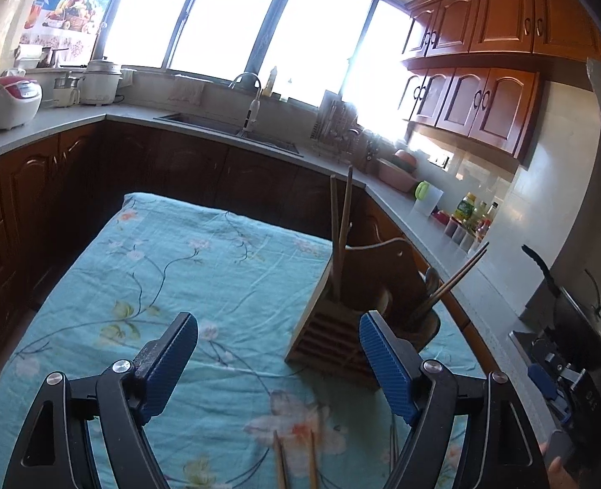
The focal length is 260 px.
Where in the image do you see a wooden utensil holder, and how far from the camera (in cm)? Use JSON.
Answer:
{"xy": [327, 336], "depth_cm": 27.7}

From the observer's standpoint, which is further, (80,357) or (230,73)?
(230,73)

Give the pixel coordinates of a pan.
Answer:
[571,306]

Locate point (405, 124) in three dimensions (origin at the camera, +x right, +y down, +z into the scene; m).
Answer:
(0.875, -0.968, 1.831)

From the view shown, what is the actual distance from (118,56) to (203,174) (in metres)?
1.442

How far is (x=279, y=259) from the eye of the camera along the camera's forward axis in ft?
1.632

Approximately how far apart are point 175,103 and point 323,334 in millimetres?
1738

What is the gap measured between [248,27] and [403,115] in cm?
126.6

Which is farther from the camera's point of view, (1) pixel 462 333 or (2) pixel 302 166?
(2) pixel 302 166

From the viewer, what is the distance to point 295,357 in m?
0.302

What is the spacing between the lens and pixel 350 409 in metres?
0.273

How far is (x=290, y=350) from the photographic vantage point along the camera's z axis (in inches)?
11.76

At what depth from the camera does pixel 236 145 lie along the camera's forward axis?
112.8 centimetres

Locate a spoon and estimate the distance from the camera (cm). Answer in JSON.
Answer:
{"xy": [432, 277], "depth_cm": 30.7}

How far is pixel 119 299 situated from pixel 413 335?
36.0cm

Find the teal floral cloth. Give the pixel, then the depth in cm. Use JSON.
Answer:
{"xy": [188, 273], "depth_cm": 37.0}

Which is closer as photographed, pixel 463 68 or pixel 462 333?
pixel 462 333

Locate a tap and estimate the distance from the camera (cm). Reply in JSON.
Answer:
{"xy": [253, 110], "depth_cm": 140.2}

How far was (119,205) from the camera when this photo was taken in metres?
1.163

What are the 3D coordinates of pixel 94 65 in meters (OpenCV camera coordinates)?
(-1.205, -1.102, 0.901)

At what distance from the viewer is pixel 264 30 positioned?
1371 mm

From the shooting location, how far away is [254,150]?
3.786 feet

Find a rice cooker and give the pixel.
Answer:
(11, 100)
